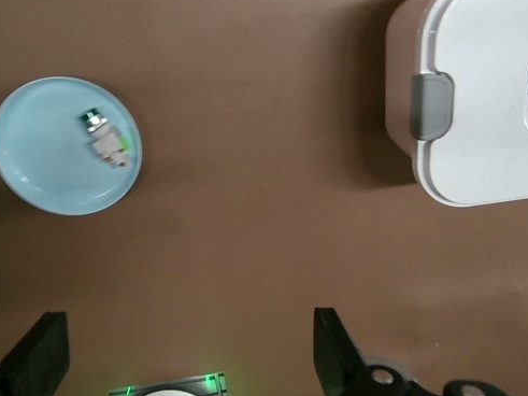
If a tool sits on the right side of the lid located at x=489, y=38 in the camera's view and pushes it sideways, will the lid move away from the gripper? no
Would the pale blue plate located at x=47, y=161 have to move rightward in the picture to reach its centre? yes
If the centre marker had to be moved to sit on the lid, should the marker go right or left? right
